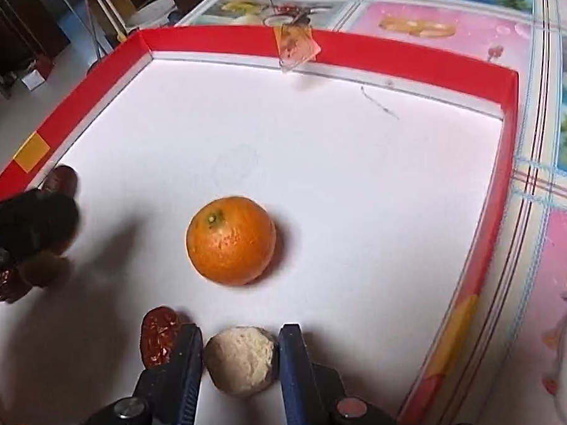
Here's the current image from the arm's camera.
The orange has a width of 3 centimetres.
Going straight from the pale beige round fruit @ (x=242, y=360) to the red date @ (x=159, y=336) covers 3 centimetres.
